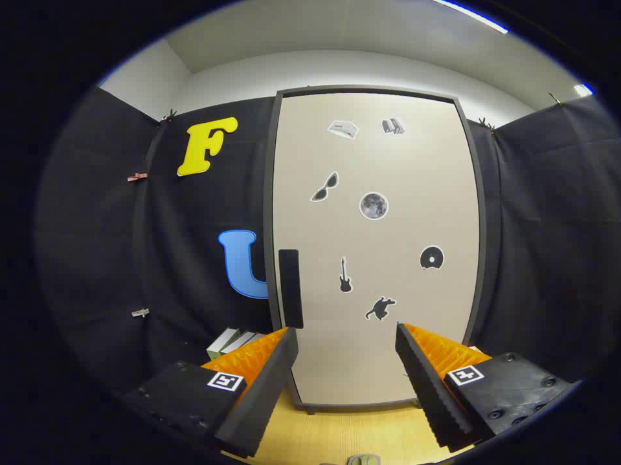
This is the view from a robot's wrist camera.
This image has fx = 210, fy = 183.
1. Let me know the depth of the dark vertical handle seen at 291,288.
~29.1 cm
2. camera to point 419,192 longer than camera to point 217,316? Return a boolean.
False
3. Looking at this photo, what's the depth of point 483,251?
~25.0 cm
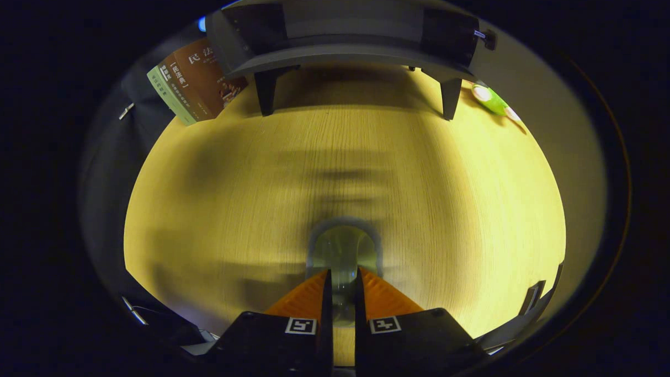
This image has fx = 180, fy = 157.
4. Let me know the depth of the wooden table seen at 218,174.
~22.5 cm
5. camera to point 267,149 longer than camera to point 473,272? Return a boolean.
True
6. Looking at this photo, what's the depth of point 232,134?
~27.0 cm
